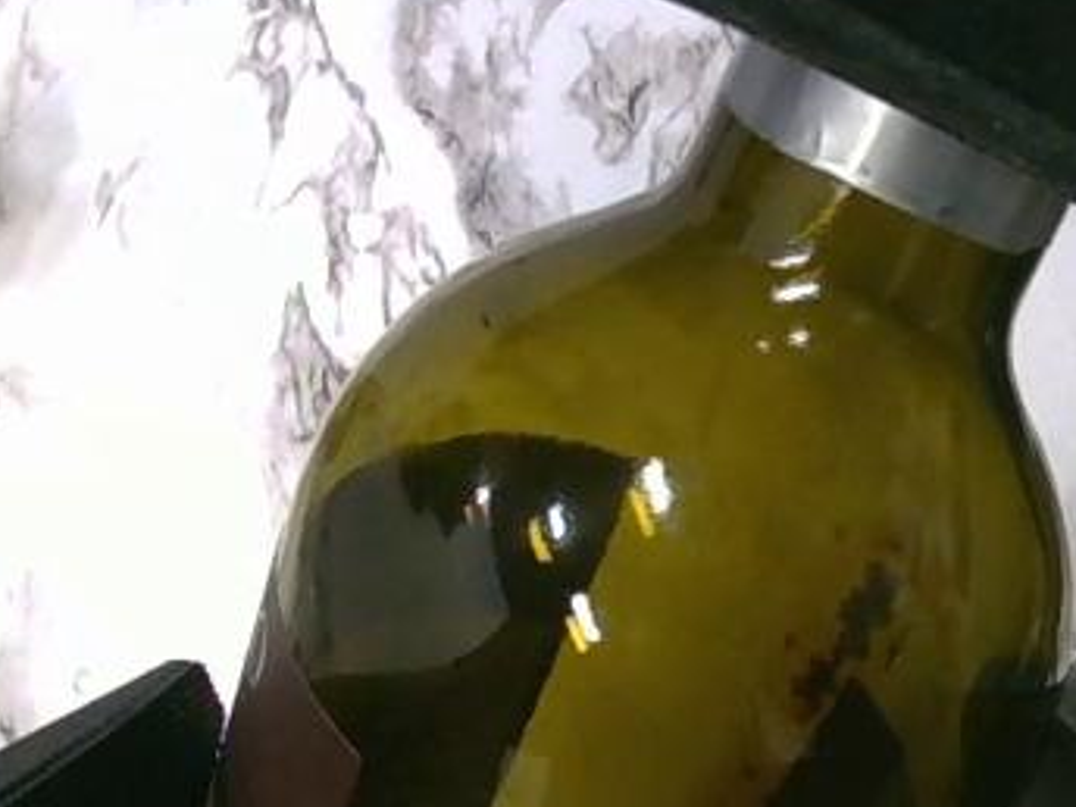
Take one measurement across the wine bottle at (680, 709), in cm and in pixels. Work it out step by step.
Actual size ≈ 7.0 cm
Opposite edges: (266, 597), (1014, 801)
Size in the image = √((1014 − 266)² + (801 − 597)²) = 775 px
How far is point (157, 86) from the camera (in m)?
0.343
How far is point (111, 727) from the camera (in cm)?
11.8
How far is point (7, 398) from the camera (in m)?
0.332
